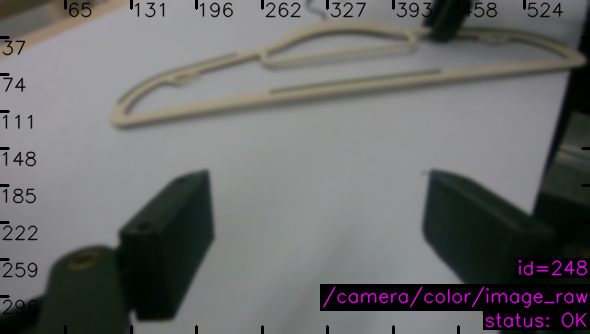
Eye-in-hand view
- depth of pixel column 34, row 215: 193 millimetres
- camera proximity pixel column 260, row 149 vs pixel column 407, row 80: pixel column 260, row 149
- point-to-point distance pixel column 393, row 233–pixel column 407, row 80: 153 millimetres
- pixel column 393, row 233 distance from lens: 177 millimetres
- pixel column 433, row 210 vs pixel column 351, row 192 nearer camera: pixel column 433, row 210
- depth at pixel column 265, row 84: 272 millimetres
